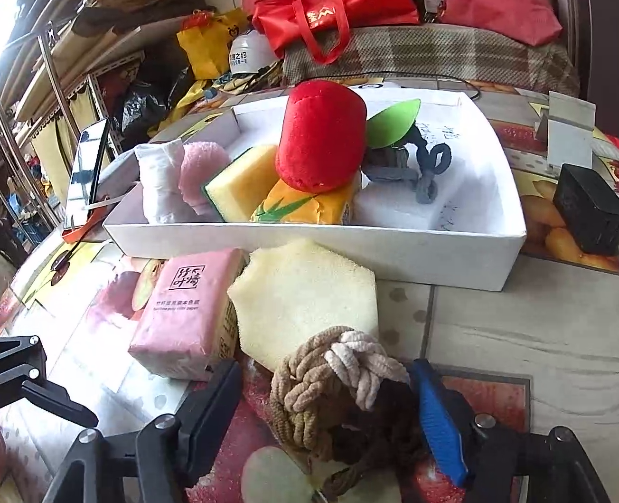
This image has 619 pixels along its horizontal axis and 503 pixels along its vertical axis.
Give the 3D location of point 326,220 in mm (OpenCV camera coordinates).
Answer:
(9, -17, 157)

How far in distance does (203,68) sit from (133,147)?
18.19 inches

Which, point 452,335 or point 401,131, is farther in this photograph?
point 401,131

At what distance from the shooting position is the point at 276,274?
13.8 centimetres

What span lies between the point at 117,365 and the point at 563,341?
261 mm

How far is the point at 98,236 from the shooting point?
28.9 cm

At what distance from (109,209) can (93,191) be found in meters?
0.036

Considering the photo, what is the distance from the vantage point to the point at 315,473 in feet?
0.300

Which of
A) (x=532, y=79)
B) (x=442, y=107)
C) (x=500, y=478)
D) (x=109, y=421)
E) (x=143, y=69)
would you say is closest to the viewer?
(x=500, y=478)

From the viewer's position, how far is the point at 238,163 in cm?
19.7

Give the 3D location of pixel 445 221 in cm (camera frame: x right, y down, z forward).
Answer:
(8.6, -2.1, 17.2)

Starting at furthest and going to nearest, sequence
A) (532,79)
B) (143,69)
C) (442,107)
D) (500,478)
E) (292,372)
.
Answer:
(143,69)
(532,79)
(442,107)
(292,372)
(500,478)

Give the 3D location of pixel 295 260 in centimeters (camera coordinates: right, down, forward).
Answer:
(-0.6, 0.4, 14.0)

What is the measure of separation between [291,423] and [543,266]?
0.166m

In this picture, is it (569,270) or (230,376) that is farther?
(569,270)

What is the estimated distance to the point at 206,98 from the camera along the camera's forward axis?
2.653 ft

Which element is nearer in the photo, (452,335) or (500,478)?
(500,478)

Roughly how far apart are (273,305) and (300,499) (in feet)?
0.278

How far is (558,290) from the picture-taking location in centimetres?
12.1

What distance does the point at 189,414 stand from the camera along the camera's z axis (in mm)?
72

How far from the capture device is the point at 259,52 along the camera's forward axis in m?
0.741

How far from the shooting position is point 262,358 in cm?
11.4

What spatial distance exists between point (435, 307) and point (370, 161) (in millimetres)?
90
